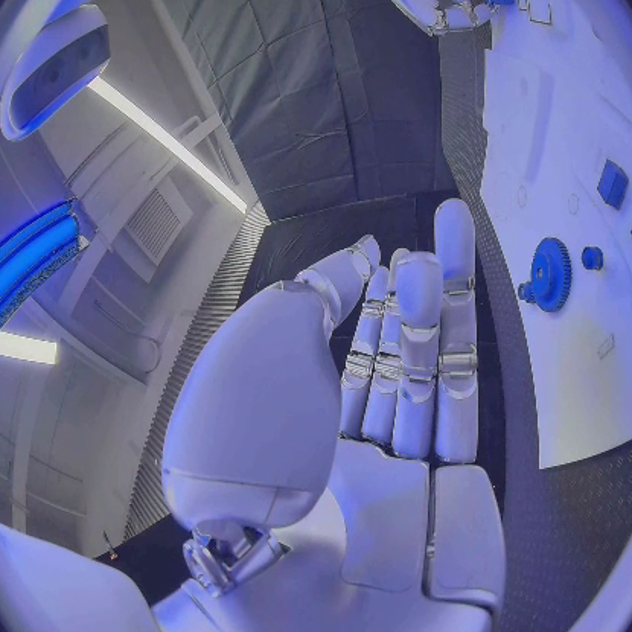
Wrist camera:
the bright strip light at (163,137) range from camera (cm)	102.3
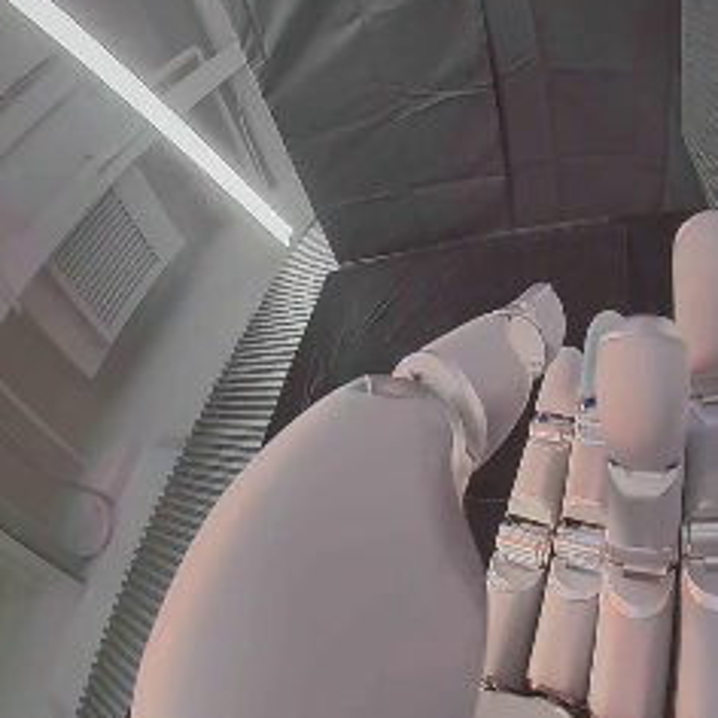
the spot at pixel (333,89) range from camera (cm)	125.9
